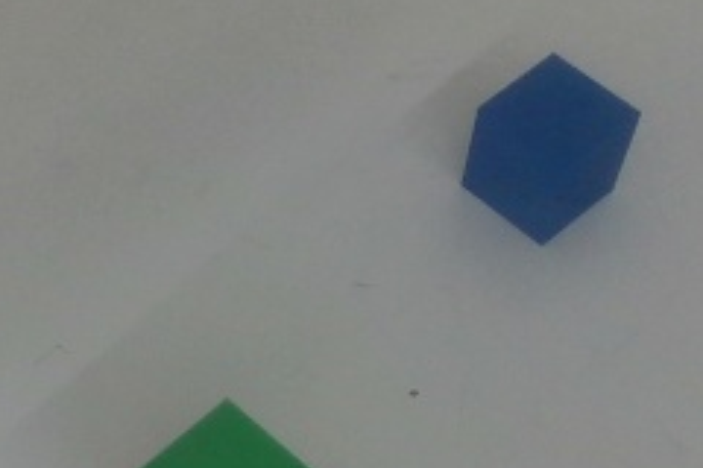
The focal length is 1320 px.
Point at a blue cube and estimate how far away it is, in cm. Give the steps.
Position in the image: (552, 138)
Endpoints: (501, 211), (593, 83)
Apparent size = √((593 − 501)² + (211 − 83)²) = 158 px
Actual size ≈ 6.8 cm
Depth = focal length × actual size ÷ apparent size = 1320 × 6.8 ÷ 158 = 56.8 cm
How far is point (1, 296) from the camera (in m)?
0.61
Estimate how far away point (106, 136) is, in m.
0.66
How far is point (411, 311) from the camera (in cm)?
59.6
